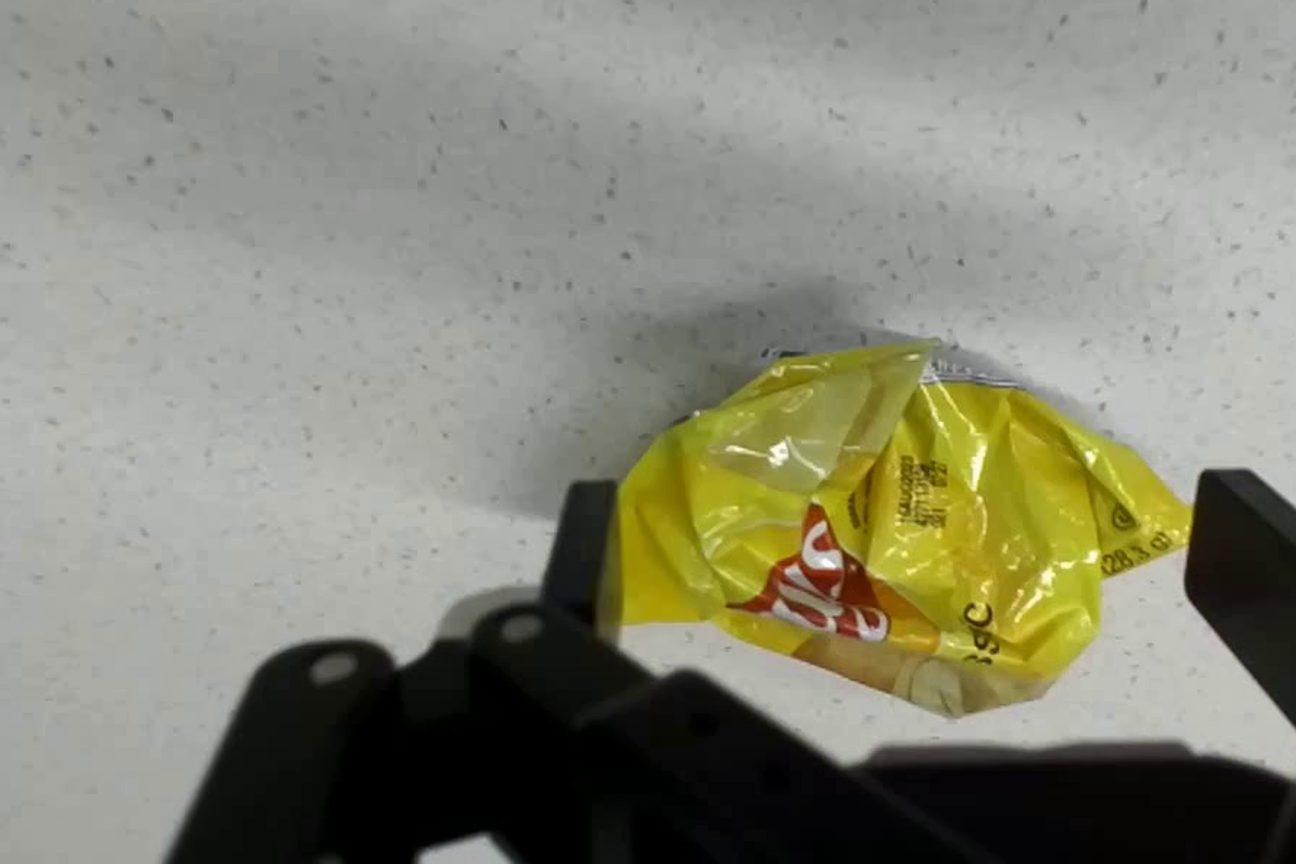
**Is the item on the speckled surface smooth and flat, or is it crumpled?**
It is crumpled.

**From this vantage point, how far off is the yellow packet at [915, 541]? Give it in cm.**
26.9

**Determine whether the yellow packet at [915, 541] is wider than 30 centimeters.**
no

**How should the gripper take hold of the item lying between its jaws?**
Close the jaws gently around its sides.

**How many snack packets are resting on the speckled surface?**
One packet.

